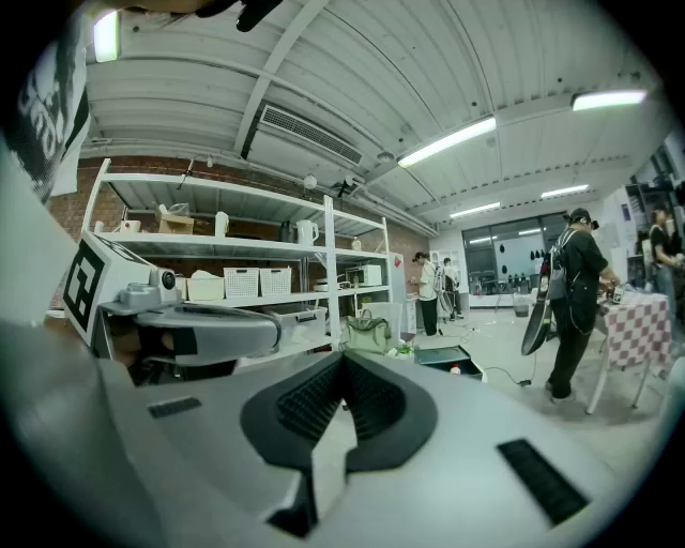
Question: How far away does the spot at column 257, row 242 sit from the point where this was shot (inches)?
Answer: 42.7 in

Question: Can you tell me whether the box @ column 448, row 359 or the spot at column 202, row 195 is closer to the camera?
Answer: the box @ column 448, row 359

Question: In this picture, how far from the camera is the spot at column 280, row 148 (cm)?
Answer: 142.5 cm

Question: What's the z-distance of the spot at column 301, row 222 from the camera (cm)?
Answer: 143.1 cm

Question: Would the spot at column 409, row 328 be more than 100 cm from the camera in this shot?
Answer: yes

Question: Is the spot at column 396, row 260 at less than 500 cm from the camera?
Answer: yes

